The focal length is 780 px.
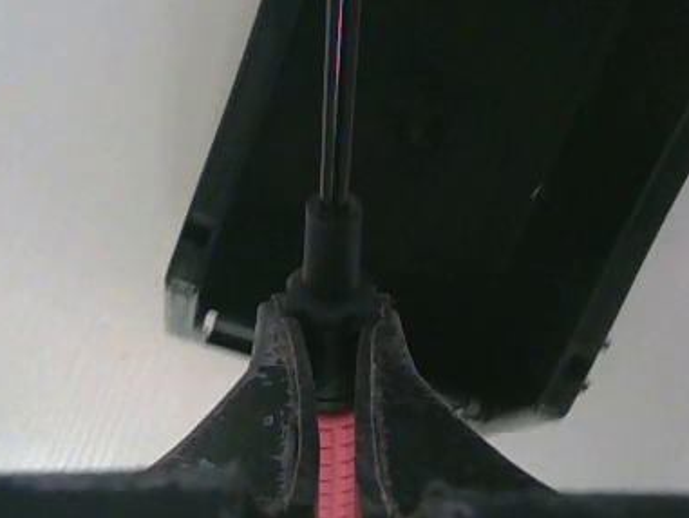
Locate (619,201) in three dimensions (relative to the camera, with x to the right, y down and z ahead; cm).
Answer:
(7.6, -1.6, 21.3)

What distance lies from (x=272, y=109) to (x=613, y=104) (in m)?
0.11

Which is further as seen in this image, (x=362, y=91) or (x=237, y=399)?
(x=362, y=91)

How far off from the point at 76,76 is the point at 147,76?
0.081 ft

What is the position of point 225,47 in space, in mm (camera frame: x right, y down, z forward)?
(-41, -73, 267)

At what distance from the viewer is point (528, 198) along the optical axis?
0.28 meters

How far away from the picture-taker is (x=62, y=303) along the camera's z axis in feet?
0.98

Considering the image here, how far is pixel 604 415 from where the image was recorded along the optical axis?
32.2 centimetres

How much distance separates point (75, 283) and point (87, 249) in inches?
0.59

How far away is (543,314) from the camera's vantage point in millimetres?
240

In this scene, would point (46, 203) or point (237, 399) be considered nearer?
point (237, 399)

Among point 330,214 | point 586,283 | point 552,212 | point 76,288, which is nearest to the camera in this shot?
point 330,214

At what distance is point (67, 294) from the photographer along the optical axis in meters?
0.30

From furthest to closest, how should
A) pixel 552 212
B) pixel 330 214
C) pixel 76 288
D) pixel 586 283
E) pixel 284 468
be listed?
pixel 76 288, pixel 552 212, pixel 586 283, pixel 330 214, pixel 284 468

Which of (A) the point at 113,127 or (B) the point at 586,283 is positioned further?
(A) the point at 113,127

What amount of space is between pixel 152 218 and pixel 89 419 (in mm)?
90

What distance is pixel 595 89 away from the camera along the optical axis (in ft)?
0.86

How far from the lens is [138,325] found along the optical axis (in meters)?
0.30

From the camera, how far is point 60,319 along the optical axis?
30.2 centimetres

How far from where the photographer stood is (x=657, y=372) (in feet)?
1.03

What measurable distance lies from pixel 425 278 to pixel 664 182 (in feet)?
0.35

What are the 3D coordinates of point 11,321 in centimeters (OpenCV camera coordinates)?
(-12.8, 2.4, 30.2)

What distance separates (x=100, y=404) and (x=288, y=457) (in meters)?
0.26
